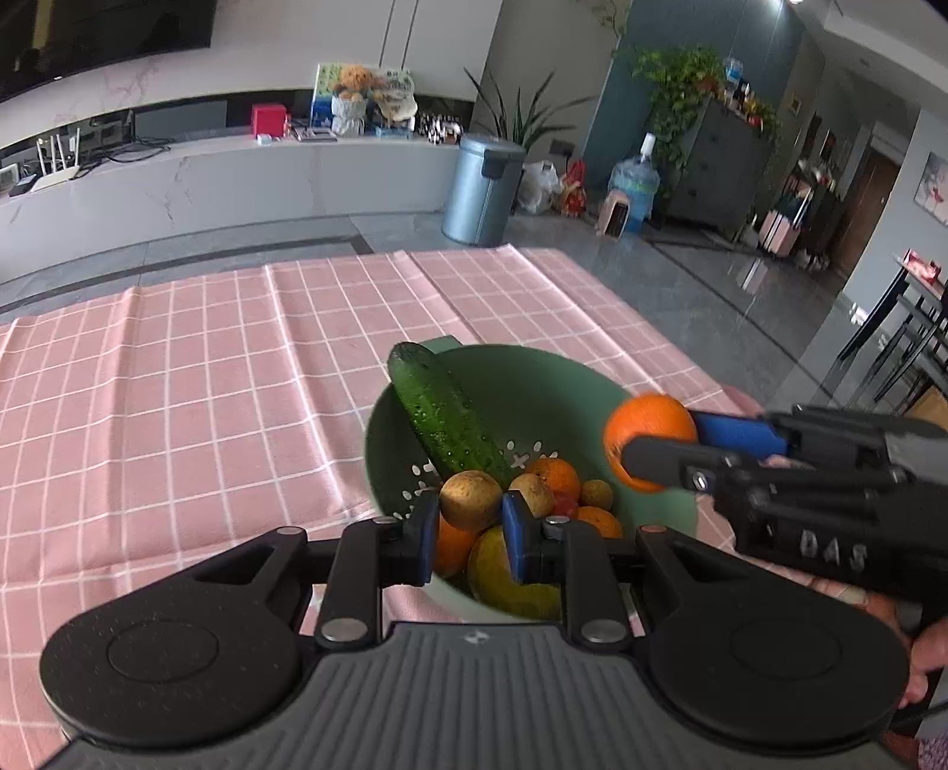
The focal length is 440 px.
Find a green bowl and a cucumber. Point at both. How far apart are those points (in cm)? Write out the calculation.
Green bowl: pixel (541, 402), depth ~ 31.9 cm
Cucumber: pixel (459, 442), depth ~ 23.6 cm
Difference across the image ~ 6.0 cm
Depth difference = 31.9 - 23.6 = 8.3 cm
Distance = sqrt(difference across the image**2 + depth difference**2) = sqrt(6.0**2 + 8.3**2) = 10.2 cm
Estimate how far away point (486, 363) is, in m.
0.298
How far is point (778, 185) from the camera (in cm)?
284.0
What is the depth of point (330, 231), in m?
1.443
